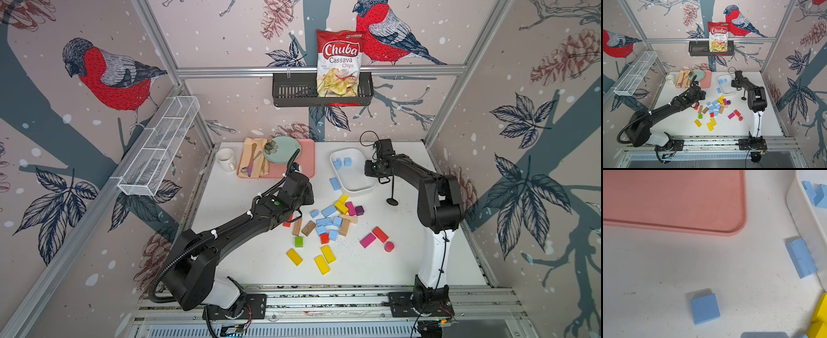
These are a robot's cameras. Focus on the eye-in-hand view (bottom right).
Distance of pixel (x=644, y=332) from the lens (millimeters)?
235mm

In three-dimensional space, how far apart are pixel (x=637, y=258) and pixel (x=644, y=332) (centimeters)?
8.5cm

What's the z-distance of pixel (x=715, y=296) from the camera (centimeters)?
24.0cm

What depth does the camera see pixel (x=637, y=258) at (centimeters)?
26.7cm

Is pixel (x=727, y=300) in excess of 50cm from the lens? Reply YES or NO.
NO

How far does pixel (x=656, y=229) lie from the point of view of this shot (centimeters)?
28.4cm

